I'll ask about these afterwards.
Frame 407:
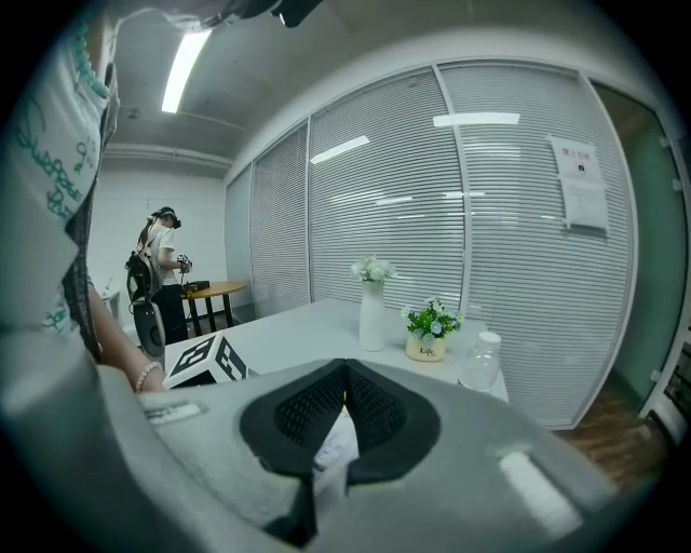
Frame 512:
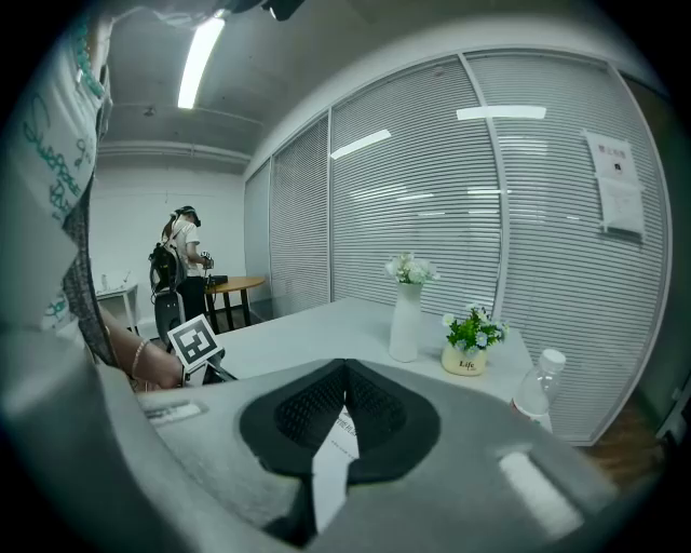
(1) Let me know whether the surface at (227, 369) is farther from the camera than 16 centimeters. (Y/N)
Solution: Y
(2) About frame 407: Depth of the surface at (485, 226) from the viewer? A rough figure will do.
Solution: 65 centimeters
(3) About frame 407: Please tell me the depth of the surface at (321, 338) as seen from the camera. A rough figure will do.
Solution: 62 centimeters
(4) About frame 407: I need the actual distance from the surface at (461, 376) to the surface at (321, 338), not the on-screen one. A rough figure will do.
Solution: 50 centimeters
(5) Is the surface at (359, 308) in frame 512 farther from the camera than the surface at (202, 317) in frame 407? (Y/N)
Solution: N
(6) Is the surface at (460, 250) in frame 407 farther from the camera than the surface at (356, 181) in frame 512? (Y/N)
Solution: N
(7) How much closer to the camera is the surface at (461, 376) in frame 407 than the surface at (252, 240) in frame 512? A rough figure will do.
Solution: 215 centimeters
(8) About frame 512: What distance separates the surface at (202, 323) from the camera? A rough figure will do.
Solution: 20 centimeters
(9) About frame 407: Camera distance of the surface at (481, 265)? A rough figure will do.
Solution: 69 centimeters
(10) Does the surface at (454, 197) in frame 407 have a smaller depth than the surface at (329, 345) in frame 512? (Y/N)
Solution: N
